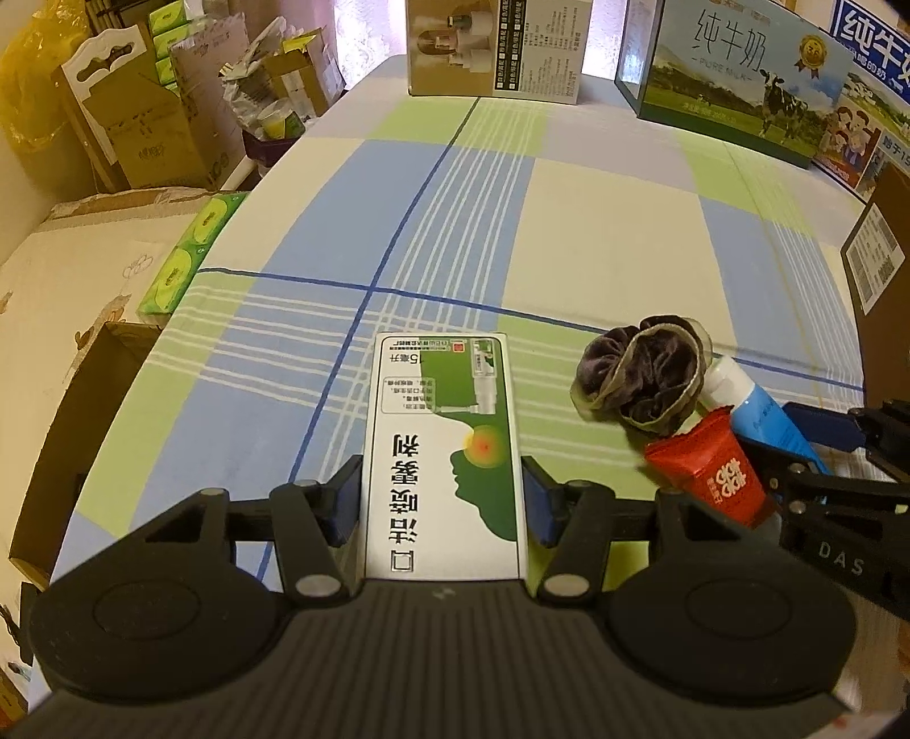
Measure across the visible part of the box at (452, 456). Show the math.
Physical span ≈ 5.2 cm
Edges: (364, 456), (520, 456)
Apparent span = 520 − 364 = 156 px
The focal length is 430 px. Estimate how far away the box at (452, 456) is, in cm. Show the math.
Depth = focal length × physical span ÷ apparent span = 430 × 5.2 ÷ 156 = 14.3 cm
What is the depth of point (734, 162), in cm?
34.3
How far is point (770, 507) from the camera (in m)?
0.139
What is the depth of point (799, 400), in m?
0.189
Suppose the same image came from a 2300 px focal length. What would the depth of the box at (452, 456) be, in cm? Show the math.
Depth = focal length × physical span ÷ apparent span = 2300 × 5.2 ÷ 156 = 76.7 cm
